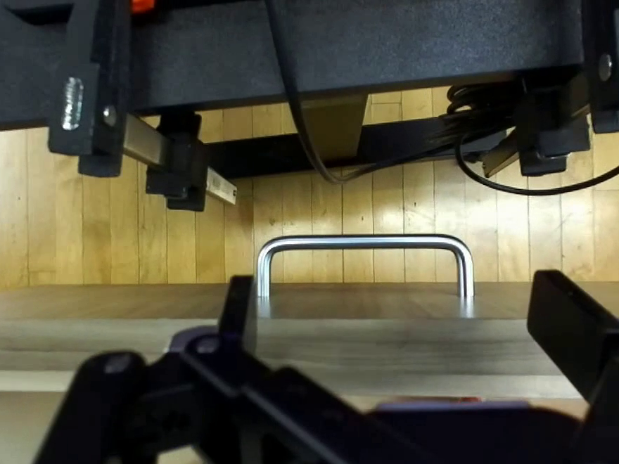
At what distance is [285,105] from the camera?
3.289 feet

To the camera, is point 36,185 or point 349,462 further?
point 36,185

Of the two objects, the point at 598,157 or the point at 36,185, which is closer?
the point at 598,157

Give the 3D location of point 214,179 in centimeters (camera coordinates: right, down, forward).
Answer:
(-6.7, -3.7, 36.0)

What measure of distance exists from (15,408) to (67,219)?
86.0 cm

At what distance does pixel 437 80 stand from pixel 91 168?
147mm

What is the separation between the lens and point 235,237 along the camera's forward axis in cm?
100.7

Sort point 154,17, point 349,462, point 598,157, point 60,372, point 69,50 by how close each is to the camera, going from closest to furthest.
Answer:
1. point 349,462
2. point 69,50
3. point 60,372
4. point 154,17
5. point 598,157

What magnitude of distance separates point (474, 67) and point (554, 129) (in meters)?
0.060

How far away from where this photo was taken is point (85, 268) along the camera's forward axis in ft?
3.351

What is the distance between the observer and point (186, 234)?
39.89 inches

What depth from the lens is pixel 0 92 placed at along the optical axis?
22.9 cm

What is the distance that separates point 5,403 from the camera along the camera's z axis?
0.787ft

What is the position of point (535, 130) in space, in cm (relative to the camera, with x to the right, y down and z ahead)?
(11.1, -5.0, 25.5)

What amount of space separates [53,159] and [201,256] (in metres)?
0.365

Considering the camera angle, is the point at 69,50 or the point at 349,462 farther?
the point at 69,50

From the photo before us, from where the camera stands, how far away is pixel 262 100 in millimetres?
230

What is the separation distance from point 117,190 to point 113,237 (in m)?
0.094

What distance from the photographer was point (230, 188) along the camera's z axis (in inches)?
16.20

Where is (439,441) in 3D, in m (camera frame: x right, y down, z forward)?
(0.022, 0.035, 0.086)

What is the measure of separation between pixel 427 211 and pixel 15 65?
2.761 ft

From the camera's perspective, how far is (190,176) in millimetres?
285

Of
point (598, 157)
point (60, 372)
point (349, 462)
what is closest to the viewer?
point (349, 462)
